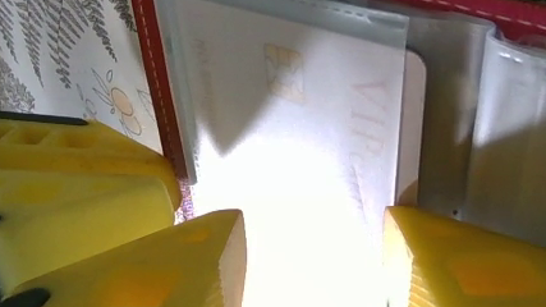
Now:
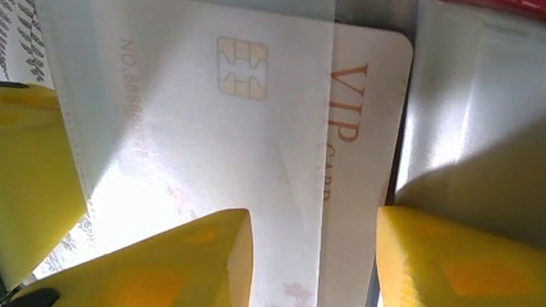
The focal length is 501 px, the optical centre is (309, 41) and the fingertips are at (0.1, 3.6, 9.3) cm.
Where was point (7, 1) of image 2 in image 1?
[37, 19]
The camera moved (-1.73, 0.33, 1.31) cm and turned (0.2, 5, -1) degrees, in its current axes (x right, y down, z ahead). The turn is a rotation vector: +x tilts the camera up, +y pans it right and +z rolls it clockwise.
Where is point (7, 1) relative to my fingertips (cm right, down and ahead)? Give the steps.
Same point in image 1: (37, 19)
Lens distortion: small
Without the rotation = (37, 19) rotated by (-0.2, -5, 1) degrees = (-22, 14)
Disparity in x = -22 − 7 = -29 px
Pixels from centre = -22 − 309 = -331 px
Depth = (focal length × move right − pixels from centre × move ahead) ÷ disparity = (501 × (-1.73) − (-331) × 1.31) ÷ (-29) = (-866.73 − (-433.61)) ÷ (-29) = -433.12 ÷ (-29) = 14.9 cm
Right of the camera = (x − centre x) × depth ÷ focal length = (7 − 309) × 14.9 ÷ 501 = -9.0 cm
Down from the camera = (y − centre y) × depth ÷ focal length = (1 − 41) × 14.9 ÷ 501 = -1.2 cm
Offset = (right, down, depth) − fingertips = (-9.0, -1.2, 14.9) − (0.1, 3.6, 9.3) = (-9.1, -4.8, 5.6) cm
Would the fingertips close on that exact spot? no
